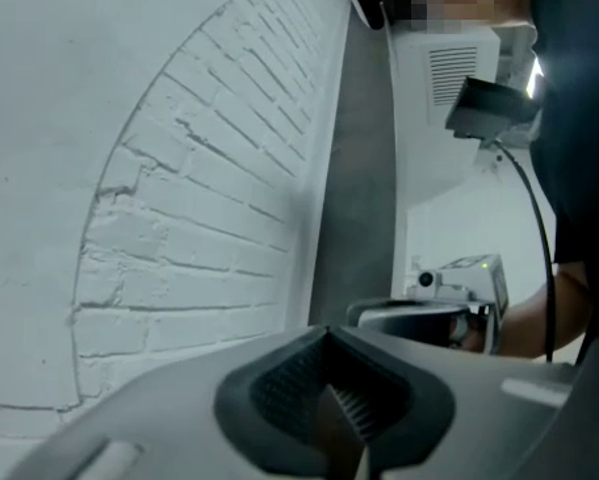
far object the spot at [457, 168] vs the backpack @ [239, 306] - not in this picture
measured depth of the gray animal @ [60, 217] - gray animal not found
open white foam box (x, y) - not in view
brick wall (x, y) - [193, 212]
